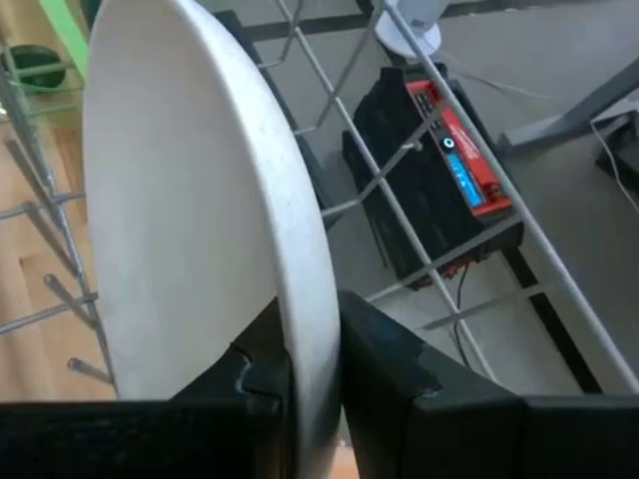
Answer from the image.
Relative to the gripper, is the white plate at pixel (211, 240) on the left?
Yep

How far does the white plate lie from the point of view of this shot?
Estimated at 16.0 centimetres.

